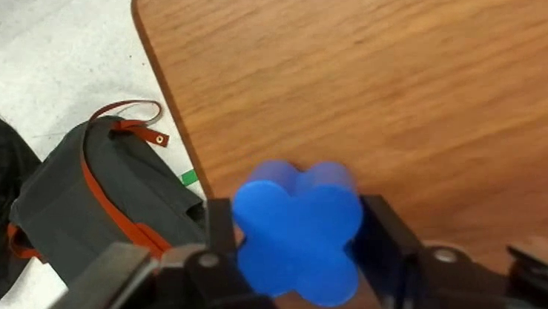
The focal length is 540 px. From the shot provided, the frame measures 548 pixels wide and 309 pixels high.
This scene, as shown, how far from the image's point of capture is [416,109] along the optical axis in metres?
0.201

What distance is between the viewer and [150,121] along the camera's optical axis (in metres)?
0.963

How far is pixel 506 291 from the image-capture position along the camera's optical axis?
0.128 metres

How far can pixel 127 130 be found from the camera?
95.3 centimetres

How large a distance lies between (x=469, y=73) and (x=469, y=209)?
0.157ft

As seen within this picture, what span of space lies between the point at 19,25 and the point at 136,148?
1.101ft

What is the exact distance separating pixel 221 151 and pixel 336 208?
0.218 ft

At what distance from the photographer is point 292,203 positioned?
6.42 inches

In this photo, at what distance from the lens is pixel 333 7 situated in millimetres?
199

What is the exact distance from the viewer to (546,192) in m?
0.199

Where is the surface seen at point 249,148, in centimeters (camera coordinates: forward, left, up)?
(21.2, 1.0, 0.2)

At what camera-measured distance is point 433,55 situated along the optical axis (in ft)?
0.646

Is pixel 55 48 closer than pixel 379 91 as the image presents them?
No

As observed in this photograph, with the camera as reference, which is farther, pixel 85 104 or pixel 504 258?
pixel 85 104

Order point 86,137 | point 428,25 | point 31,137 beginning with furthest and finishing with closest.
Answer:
point 31,137, point 86,137, point 428,25

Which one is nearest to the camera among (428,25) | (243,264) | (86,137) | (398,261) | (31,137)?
(398,261)

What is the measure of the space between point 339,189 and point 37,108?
0.973m

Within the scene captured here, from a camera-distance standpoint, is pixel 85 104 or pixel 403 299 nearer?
pixel 403 299

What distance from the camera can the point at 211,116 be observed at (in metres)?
0.212

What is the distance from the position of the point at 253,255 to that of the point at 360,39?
0.283ft

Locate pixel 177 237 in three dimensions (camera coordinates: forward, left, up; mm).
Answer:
(900, 163, -140)

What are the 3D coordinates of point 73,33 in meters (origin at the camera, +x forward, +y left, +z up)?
(0.971, 0.369, 0.224)

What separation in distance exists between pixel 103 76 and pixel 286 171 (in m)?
0.862
